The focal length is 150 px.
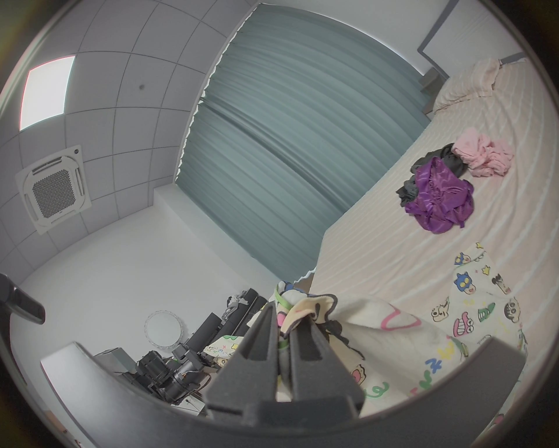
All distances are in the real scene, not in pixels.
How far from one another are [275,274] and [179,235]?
179.2 centimetres

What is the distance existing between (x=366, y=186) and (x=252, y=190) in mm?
1379

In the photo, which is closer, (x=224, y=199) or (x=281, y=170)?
(x=281, y=170)

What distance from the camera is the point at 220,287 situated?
2.18 meters

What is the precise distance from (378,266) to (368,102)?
1.55m

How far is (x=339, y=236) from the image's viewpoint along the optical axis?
1.09 meters

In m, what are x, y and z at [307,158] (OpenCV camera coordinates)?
(0.311, -0.715, 1.542)

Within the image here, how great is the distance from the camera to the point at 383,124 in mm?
1121

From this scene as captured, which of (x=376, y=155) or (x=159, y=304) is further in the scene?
(x=159, y=304)

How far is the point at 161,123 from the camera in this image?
147.6 cm

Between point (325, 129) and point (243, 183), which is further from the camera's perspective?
point (243, 183)

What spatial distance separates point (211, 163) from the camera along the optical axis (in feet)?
6.69

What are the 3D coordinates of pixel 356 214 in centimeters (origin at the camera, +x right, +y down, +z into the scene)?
(59.4, -7.3, 108.6)

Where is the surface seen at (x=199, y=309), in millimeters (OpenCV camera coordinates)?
(-1122, 1193, 1809)

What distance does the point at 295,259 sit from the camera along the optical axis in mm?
2187

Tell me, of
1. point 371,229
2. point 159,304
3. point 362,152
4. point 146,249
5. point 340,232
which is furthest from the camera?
point 146,249

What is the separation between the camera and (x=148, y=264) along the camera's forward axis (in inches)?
68.42

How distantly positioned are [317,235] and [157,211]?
2.84m

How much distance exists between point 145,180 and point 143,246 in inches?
40.93

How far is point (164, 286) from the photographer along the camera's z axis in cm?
170.9

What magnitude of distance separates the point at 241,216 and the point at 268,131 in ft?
4.05

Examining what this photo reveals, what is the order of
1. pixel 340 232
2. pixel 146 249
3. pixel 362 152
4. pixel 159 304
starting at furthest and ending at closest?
pixel 146 249 > pixel 159 304 > pixel 362 152 > pixel 340 232

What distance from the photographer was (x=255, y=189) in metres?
1.94
